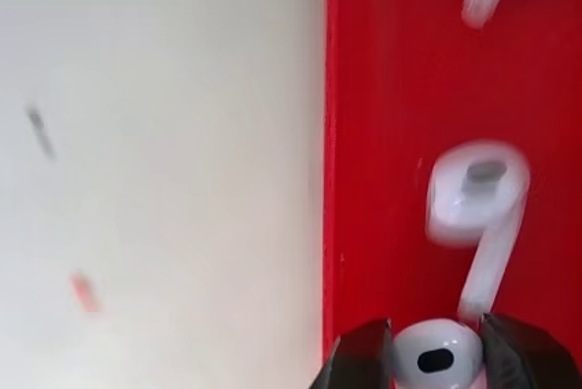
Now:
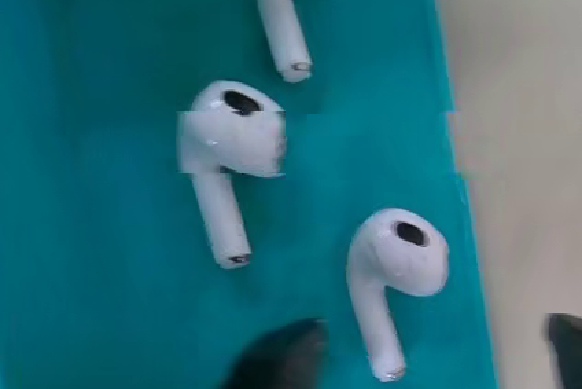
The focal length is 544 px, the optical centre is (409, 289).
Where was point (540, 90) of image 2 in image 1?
out of view
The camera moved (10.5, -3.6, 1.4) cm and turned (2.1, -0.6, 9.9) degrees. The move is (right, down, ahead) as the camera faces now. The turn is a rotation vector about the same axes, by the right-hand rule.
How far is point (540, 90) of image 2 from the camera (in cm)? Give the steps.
Match in image 1: out of view, so can't triangulate
Depth by eye ~ 13.9 cm
